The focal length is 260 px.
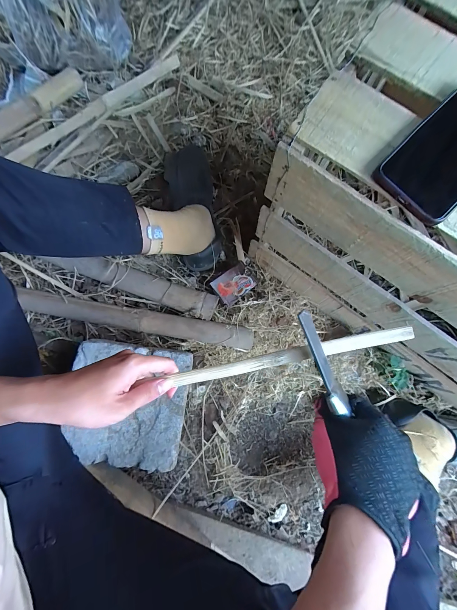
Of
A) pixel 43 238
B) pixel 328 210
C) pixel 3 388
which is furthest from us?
pixel 43 238

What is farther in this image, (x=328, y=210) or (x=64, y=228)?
(x=64, y=228)

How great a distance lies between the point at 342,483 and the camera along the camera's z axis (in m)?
0.233

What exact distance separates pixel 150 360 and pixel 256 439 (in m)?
0.353

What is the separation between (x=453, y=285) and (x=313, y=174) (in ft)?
0.616

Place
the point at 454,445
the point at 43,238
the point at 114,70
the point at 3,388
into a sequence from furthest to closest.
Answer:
the point at 114,70
the point at 454,445
the point at 43,238
the point at 3,388

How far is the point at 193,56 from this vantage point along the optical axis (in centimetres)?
66.8

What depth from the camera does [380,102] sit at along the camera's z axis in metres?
0.263

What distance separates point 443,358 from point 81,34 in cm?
92.5

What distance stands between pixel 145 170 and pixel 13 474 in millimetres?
628

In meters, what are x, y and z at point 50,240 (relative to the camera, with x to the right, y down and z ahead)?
(-0.261, -0.095, 0.377)

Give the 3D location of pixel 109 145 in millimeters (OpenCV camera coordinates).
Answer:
(-292, -389, 627)

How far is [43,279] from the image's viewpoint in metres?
0.552

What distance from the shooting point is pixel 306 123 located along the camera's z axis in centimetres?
26.0

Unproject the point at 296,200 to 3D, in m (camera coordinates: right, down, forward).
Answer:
(0.085, -0.130, 0.321)

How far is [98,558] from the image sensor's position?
1.010ft

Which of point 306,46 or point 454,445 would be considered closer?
point 454,445

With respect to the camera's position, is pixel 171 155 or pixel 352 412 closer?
pixel 352 412

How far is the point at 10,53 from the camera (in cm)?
53.4

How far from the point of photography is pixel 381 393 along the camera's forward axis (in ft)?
1.712

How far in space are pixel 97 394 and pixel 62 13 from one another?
2.406ft

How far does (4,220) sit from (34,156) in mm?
327

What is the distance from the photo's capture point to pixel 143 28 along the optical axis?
25.61 inches
